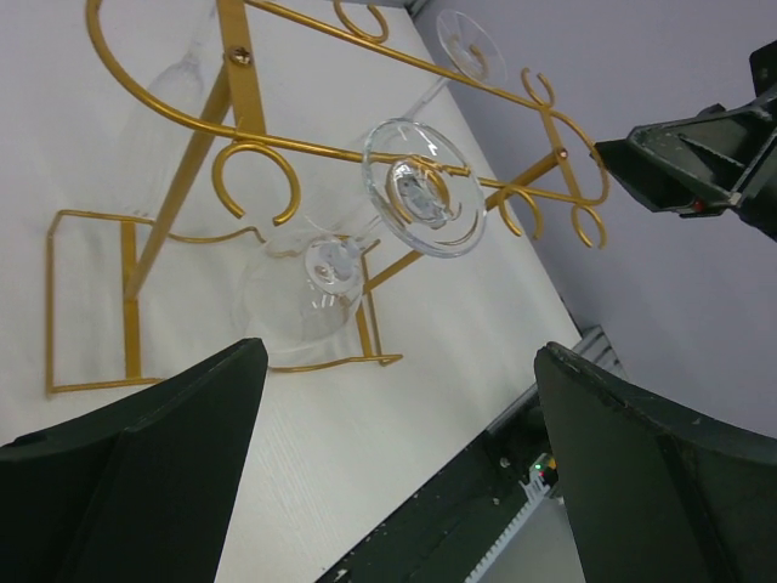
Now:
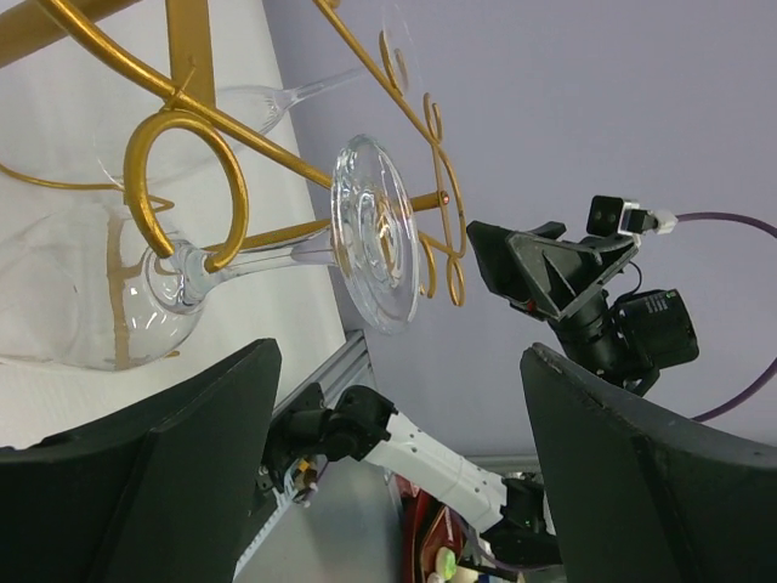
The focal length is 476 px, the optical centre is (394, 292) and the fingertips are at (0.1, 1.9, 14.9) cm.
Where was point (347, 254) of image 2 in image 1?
[398, 210]
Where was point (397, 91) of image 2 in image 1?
[474, 83]
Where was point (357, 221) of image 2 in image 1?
[393, 183]
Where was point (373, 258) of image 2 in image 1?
[420, 208]
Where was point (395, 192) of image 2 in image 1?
[428, 151]
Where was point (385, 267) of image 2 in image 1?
[441, 214]
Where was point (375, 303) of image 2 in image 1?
[428, 239]
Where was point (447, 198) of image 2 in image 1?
[565, 152]
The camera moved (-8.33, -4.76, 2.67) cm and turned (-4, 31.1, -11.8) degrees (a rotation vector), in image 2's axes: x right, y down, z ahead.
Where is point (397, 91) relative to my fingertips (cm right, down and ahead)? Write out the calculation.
Same point in image 1: (474, 83)
Lens distortion: small
Without the rotation = (474, 83) rotated by (4, -31.1, 11.8) degrees = (256, 28)
Parallax in x = 256 - 397 = -141 px
Pixels from centre = 256 - 394 = -138 px
Depth = (focal length · move right - pixels from centre · move ahead) / parallax = (476 · (-8.33) - (-138) · 2.67) / (-141) = (-3965.08 - (-368.46)) / (-141) = -3596.62 / (-141) = 25.5 cm
Right of the camera = (x - centre x) · depth / focal length = (397 - 394) · 25.5 / 476 = 0.2 cm
Down from the camera = (y - centre y) · depth / focal length = (91 - 292) · 25.5 / 476 = -10.8 cm
From the fingertips = (right, down, depth) - fingertips = (0.2, -10.8, 25.5) - (0.1, 1.9, 14.9) = (0.1, -12.7, 10.6) cm
If I closed now, would that point be between the fingertips? no
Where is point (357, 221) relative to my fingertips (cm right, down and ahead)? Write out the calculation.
Same point in image 1: (393, 183)
Lens distortion: small
Without the rotation = (393, 183) rotated by (4, -31.1, 11.8) degrees = (138, 99)
Parallax in x = 138 - 357 = -219 px
Pixels from centre = 138 - 394 = -256 px
Depth = (focal length · move right - pixels from centre · move ahead) / parallax = (476 · (-8.33) - (-256) · 2.67) / (-219) = (-3965.08 - (-683.52)) / (-219) = -3281.56 / (-219) = 15.0 cm
Right of the camera = (x - centre x) · depth / focal length = (357 - 394) · 15.0 / 476 = -1.2 cm
Down from the camera = (y - centre y) · depth / focal length = (221 - 292) · 15.0 / 476 = -2.2 cm
From the fingertips = (right, down, depth) - fingertips = (-1.2, -2.2, 15.0) - (0.1, 1.9, 14.9) = (-1.3, -4.1, 0.1) cm
If I closed now, would that point be between the fingertips? no
